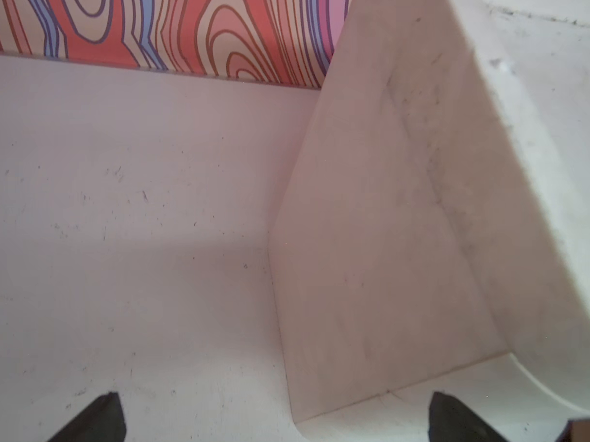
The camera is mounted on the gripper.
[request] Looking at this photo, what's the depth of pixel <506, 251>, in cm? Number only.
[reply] 9.0
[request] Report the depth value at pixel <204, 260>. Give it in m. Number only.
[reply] 0.325
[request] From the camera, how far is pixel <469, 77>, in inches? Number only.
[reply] 4.0
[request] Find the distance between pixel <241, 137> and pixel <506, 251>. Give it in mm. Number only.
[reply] 382
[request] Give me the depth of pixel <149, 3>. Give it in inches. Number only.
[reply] 16.7
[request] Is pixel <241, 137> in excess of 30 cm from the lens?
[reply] yes
